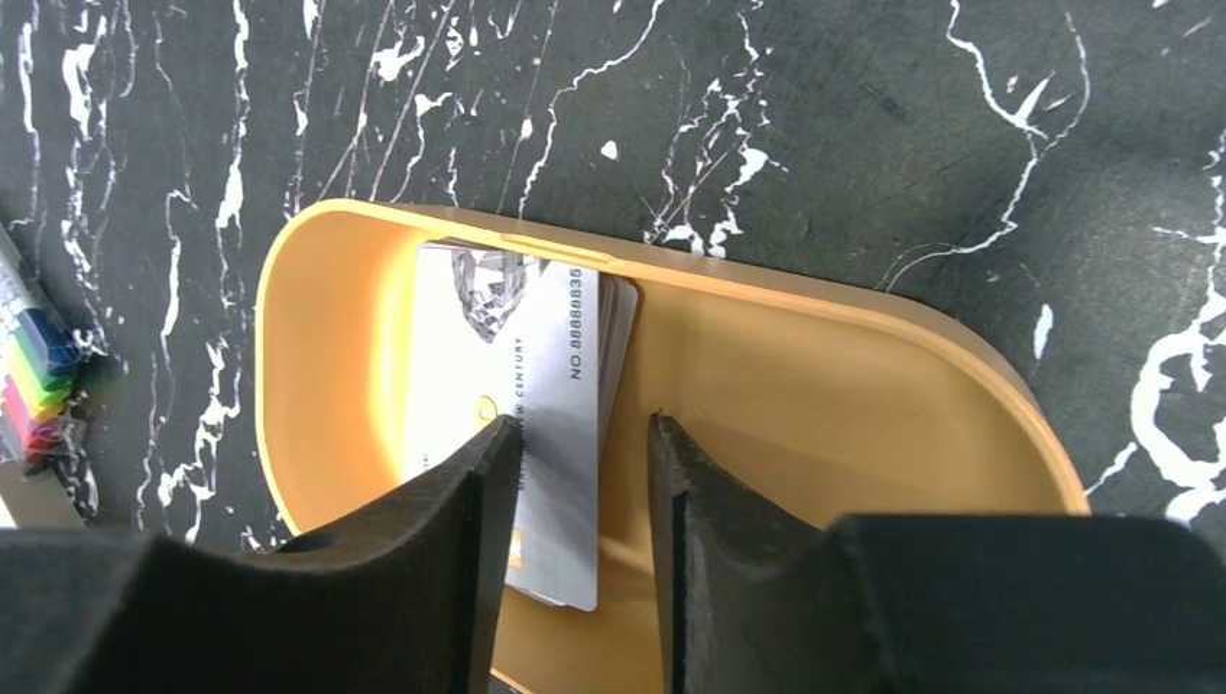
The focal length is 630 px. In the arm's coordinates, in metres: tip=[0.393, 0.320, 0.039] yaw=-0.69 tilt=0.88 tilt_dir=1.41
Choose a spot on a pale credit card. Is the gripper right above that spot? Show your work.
Pale credit card: at (503, 350)
Where the gripper would land: (581, 427)
Error right in the image ≈ -0.019 m
Error up in the image ≈ 0.018 m
Image right, in the arm's axes = (cos(yaw), sin(yaw)) = (cos(-0.69), sin(-0.69)) = (0.771, -0.637)
Image up, in the arm's axes = (-sin(yaw), cos(yaw)) = (0.637, 0.771)
Move = error right * image right + error up * image up = -0.019 * (0.771, -0.637) + 0.018 * (0.637, 0.771) = (-0.003, 0.026) m
Goal = tip + move = (0.393, 0.320) + (-0.003, 0.026) = (0.390, 0.346) m
Length of the move = sqrt((-0.003)^2 + 0.026^2) = 0.026 m
Lined up (within 0.02 m)? 0.026 >= 0.02, so no
